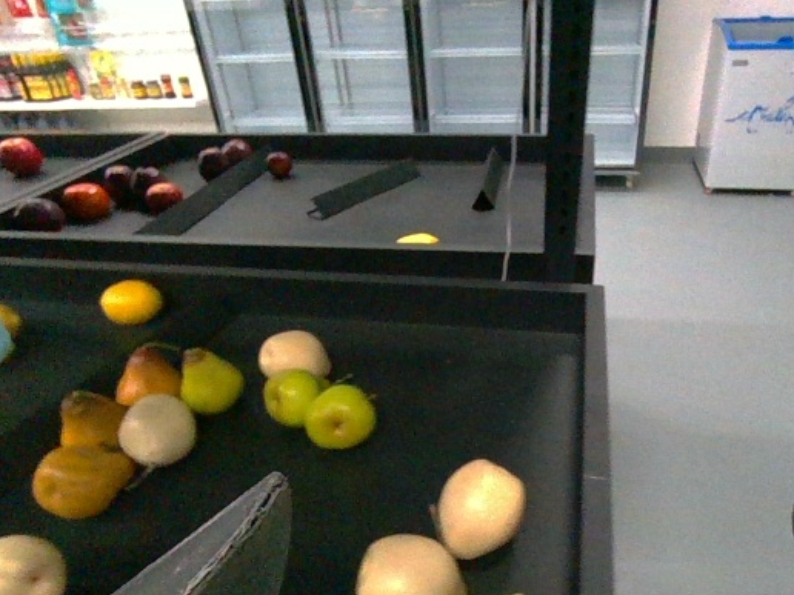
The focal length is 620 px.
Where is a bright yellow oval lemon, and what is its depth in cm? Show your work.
Pixel: (133, 300)
Opposite edges: (131, 280), (131, 325)
Size in the image = 325 − 280 = 45 px
Actual size ≈ 7.0 cm
Depth = focal length × actual size / size in the image = 620 × 7.0 / 45 = 96.4 cm
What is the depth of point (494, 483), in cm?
56.8
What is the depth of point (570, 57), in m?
0.719
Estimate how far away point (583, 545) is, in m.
0.504
